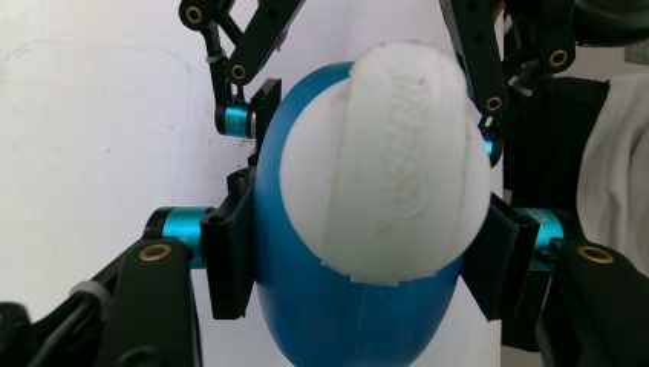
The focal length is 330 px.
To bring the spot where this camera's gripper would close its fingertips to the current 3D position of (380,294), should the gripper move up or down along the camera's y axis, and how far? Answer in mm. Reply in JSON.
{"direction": "down", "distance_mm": 20}

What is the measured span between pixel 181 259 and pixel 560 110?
0.481 metres

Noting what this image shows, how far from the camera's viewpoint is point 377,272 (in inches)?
2.65

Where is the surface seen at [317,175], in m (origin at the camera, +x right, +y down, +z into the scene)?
(-0.001, -0.002, 0.067)

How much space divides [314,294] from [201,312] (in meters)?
0.243

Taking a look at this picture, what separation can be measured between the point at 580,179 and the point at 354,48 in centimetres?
30.7

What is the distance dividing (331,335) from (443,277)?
0.105 feet

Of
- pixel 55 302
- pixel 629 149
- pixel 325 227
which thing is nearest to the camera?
pixel 325 227

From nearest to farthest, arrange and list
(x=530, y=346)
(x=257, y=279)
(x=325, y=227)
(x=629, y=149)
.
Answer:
(x=325, y=227) → (x=257, y=279) → (x=629, y=149) → (x=530, y=346)

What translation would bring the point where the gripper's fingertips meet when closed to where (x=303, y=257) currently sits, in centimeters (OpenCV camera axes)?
(-1.5, 1.1, -3.3)

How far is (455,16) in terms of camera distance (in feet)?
0.301

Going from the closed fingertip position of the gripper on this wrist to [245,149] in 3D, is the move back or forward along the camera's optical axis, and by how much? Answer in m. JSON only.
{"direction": "forward", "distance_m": 0.193}

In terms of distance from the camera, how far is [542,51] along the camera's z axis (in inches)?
4.44

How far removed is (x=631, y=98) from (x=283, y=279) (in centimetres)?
49.6

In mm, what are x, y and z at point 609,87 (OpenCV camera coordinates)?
(361, -119, 413)

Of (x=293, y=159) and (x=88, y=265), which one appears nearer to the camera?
(x=293, y=159)

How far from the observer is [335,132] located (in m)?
0.066

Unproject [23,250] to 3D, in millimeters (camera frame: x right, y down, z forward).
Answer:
(-263, 59, 289)

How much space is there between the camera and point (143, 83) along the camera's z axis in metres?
0.312

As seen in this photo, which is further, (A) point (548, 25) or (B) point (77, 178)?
(B) point (77, 178)

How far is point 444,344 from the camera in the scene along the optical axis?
0.285 meters

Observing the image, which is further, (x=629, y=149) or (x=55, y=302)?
(x=629, y=149)

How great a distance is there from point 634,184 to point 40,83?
607mm

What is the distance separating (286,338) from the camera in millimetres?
90

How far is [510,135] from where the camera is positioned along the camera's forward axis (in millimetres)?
422

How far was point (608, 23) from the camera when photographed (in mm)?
482

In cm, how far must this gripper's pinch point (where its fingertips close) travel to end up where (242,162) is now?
21.0
